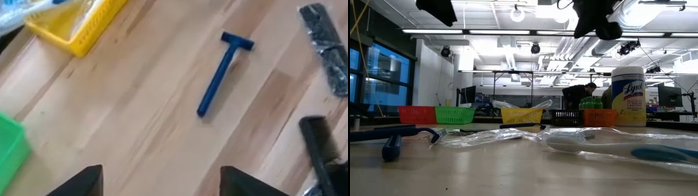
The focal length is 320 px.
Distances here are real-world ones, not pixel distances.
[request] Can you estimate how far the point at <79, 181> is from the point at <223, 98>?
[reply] 31.5 centimetres
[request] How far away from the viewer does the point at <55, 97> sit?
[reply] 39.5 centimetres
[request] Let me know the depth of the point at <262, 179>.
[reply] 34.9 centimetres
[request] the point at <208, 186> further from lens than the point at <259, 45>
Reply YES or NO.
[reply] NO
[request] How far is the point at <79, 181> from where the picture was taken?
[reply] 8.6 centimetres
